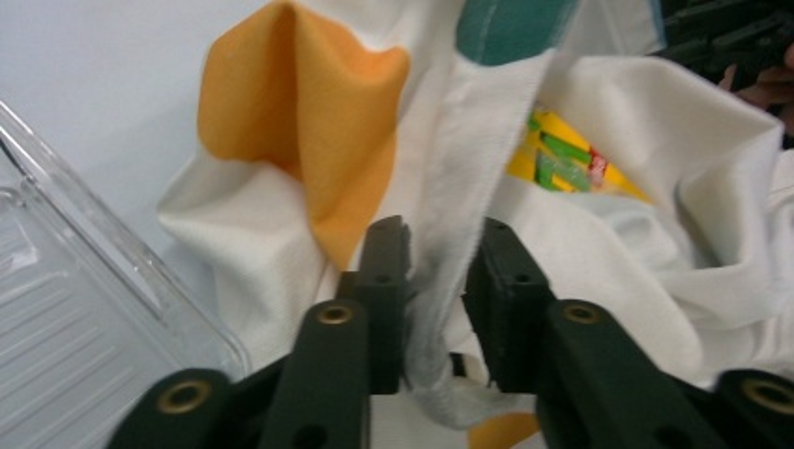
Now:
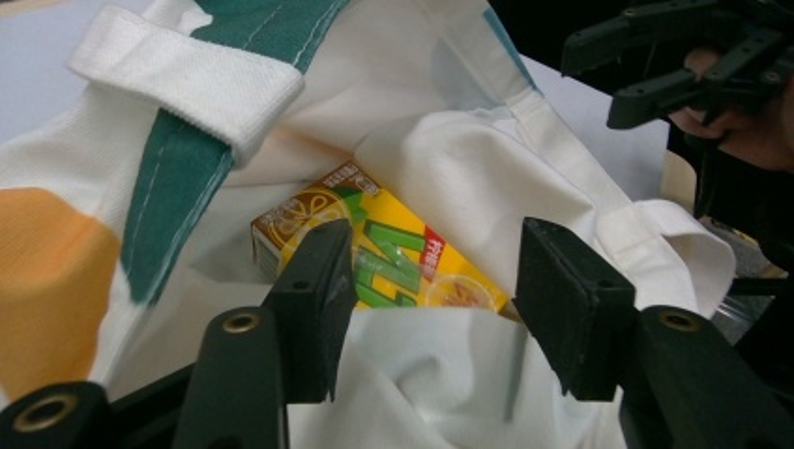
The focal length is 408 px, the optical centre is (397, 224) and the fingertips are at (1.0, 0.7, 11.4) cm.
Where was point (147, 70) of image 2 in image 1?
out of view
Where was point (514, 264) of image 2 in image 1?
[670, 188]
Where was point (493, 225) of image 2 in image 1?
[655, 149]
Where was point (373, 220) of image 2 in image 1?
[546, 131]
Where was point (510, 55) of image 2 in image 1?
[655, 17]
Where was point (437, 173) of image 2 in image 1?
[604, 99]
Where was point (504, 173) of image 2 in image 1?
[674, 100]
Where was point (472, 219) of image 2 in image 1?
[634, 143]
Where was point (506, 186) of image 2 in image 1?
[669, 116]
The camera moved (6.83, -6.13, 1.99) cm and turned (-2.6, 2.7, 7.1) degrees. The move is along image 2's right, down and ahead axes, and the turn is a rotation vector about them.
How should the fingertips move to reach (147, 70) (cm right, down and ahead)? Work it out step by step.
Same point in image 1: out of view, so can't triangulate
Estimated depth ~ 9.5 cm
Right of the camera = (x - centre x) * depth / focal length = (147 - 397) * 9.5 / 408 = -5.8 cm
Down from the camera = (y - centre y) * depth / focal length = (70 - 224) * 9.5 / 408 = -3.6 cm
From the fingertips = (right, down, depth) - fingertips = (-5.8, -3.6, 9.5) - (1.0, 0.7, 11.4) = (-6.8, -4.3, -1.9) cm
Between the fingers? no
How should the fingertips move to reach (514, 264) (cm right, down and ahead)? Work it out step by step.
Same point in image 1: (670, 188)
Lens distortion: small
With the camera's turn undone = (670, 188) rotated by (2.6, -2.7, -7.1) degrees = (637, 139)
Shift in y = 139 - 264 = -125 px
Pixels from centre = 139 - 224 = -85 px
Depth = (focal length * move down - pixels from centre * move ahead) / shift = (408 * (-6.13) - (-85) * 1.99) / (-125) = (-2501.04 - (-169.15)) / (-125) = -2331.89 / (-125) = 18.7 cm
Right of the camera = (x - centre x) * depth / focal length = (514 - 397) * 18.7 / 408 = 5.4 cm
Down from the camera = (y - centre y) * depth / focal length = (264 - 224) * 18.7 / 408 = 1.8 cm
From the fingertips = (right, down, depth) - fingertips = (5.4, 1.8, 18.7) - (1.0, 0.7, 11.4) = (4.4, 1.1, 7.3) cm
Between the fingers? no
